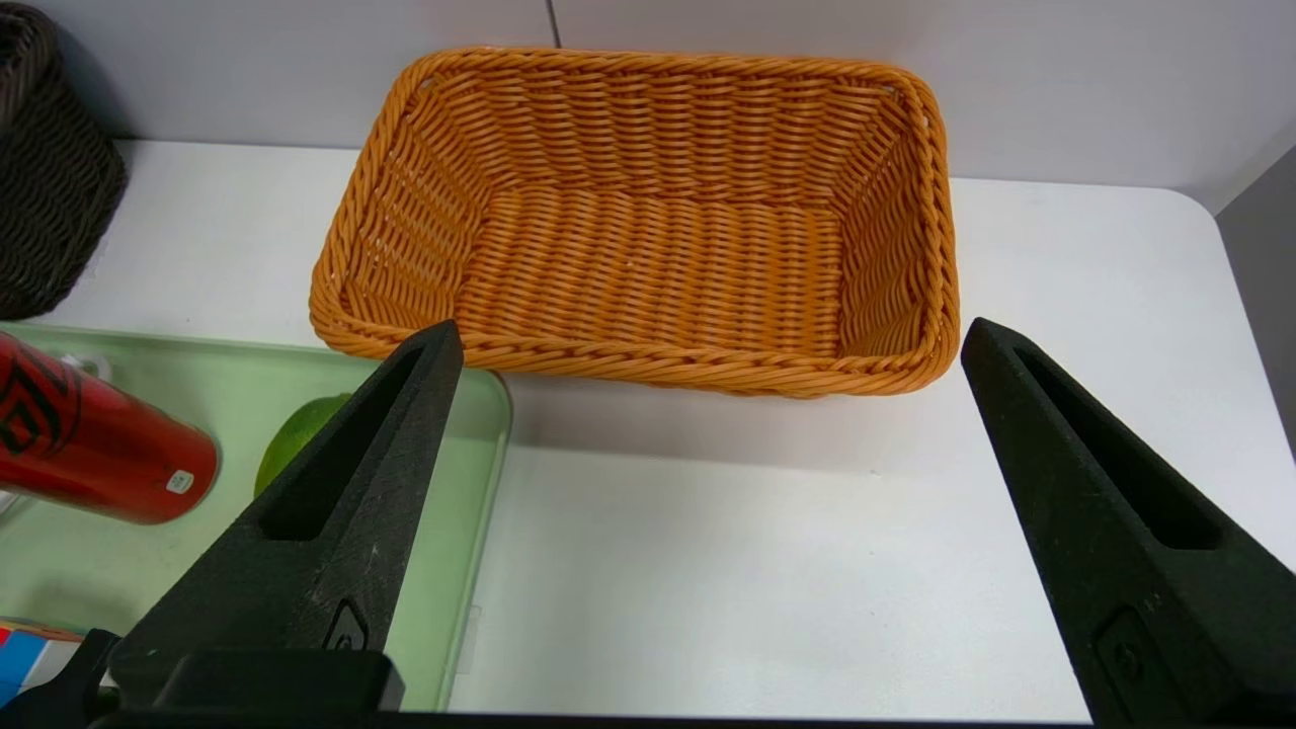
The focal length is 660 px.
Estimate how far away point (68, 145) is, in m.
0.411
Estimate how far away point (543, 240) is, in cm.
40.6
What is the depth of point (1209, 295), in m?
0.380
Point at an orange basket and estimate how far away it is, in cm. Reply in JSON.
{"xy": [663, 214], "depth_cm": 41.2}
